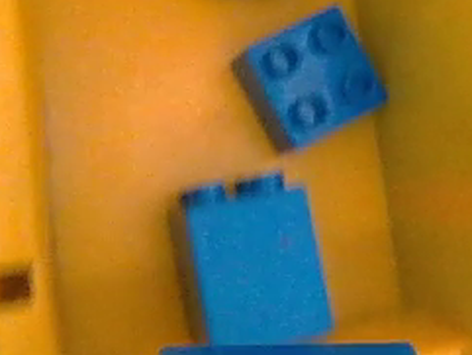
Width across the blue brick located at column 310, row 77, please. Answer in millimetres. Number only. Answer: 35
